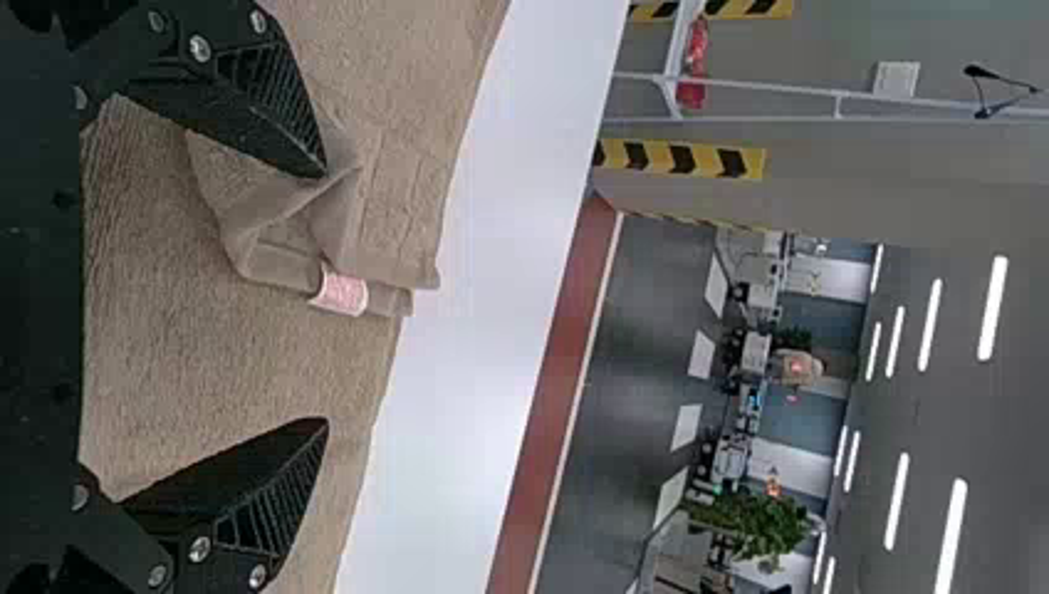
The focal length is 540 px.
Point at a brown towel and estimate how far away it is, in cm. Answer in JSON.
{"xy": [268, 216], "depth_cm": 19.3}
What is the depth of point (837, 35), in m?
1.930
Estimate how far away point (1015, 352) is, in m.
4.461
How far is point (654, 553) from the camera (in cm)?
611.5
